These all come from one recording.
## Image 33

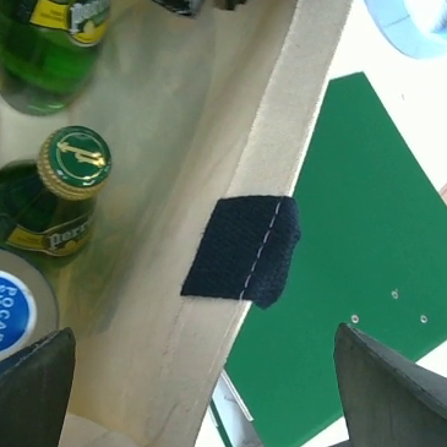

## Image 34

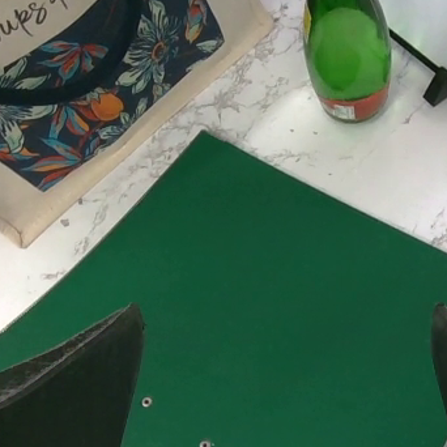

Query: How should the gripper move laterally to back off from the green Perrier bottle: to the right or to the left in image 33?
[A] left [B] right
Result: [B] right
